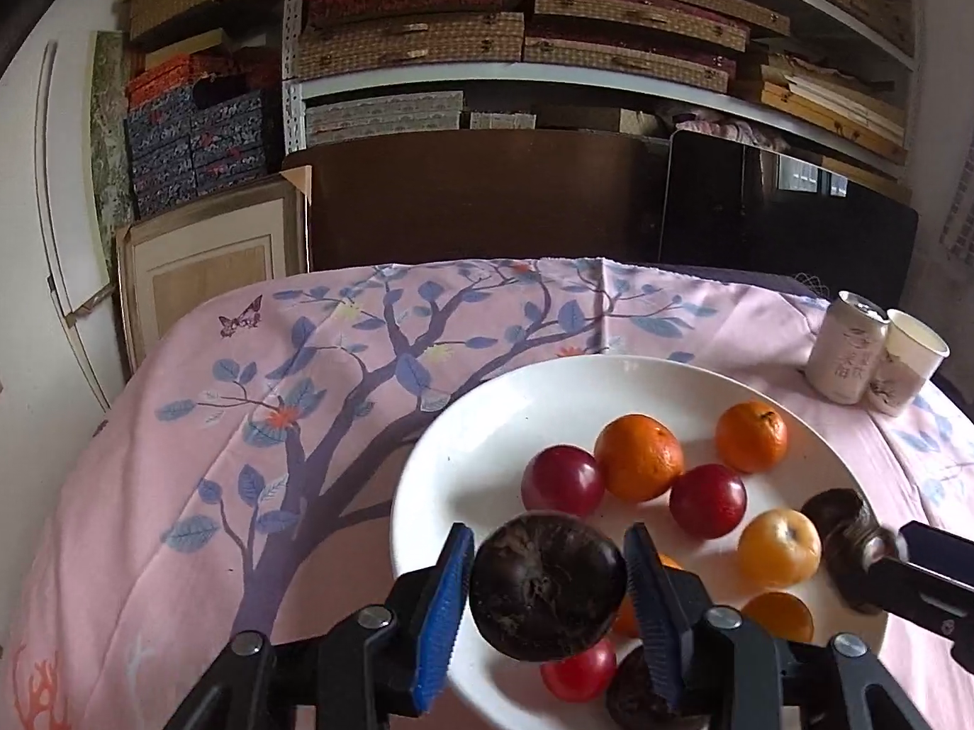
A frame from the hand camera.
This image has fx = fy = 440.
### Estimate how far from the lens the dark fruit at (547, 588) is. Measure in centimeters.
Depth: 10.3 centimeters.

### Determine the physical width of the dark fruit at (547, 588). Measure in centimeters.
Around 4.0 centimeters, I'd say.

